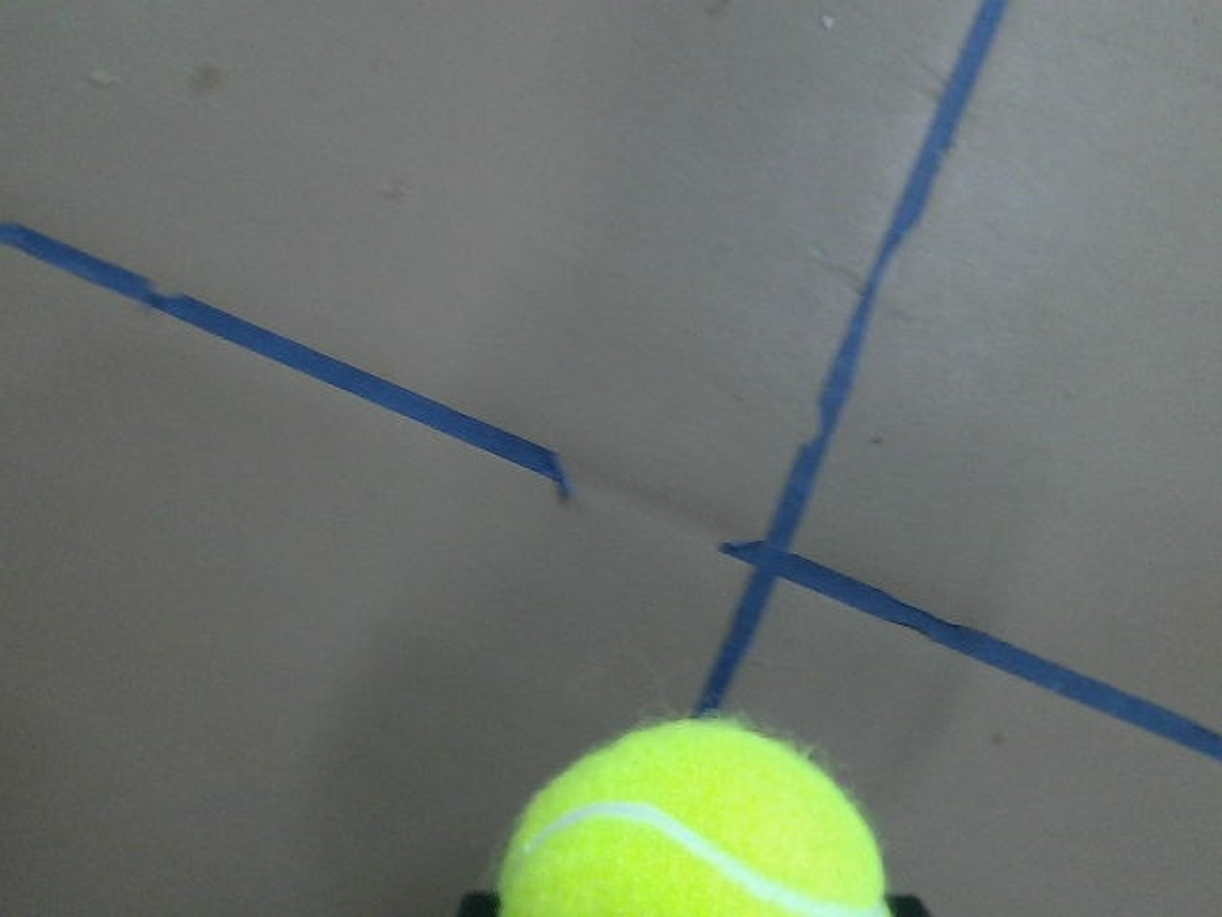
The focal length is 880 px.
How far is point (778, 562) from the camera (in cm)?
33.3
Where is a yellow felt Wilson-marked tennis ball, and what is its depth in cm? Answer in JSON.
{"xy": [694, 816], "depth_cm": 15.5}
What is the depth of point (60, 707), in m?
0.341
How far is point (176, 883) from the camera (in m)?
0.330
